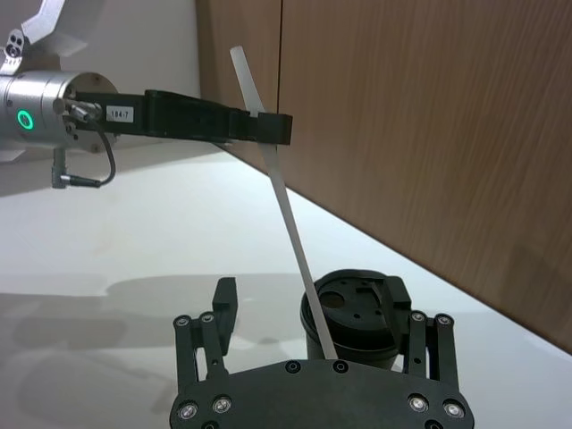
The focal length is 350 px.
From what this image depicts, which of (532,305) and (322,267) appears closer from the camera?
(532,305)

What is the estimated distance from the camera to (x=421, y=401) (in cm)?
10.7

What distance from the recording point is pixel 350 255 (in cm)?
52.4

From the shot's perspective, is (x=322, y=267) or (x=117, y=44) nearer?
(x=322, y=267)

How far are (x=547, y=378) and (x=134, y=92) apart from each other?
0.943 m

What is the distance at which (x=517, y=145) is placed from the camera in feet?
1.199

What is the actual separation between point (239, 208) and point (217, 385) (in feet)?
1.684

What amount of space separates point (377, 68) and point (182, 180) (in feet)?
1.395

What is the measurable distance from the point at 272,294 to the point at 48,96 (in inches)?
11.96

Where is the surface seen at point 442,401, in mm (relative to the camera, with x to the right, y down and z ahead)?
(47, 57, 106)

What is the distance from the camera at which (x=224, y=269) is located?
1.557ft

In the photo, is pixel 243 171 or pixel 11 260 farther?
pixel 243 171

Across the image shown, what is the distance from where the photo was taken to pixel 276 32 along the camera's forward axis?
629mm

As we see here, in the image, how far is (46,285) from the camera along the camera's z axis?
429 mm

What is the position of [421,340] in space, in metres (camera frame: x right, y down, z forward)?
(0.054, 0.050, 0.140)

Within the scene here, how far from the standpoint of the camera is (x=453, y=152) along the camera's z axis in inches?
16.67

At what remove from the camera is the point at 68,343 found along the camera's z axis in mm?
357
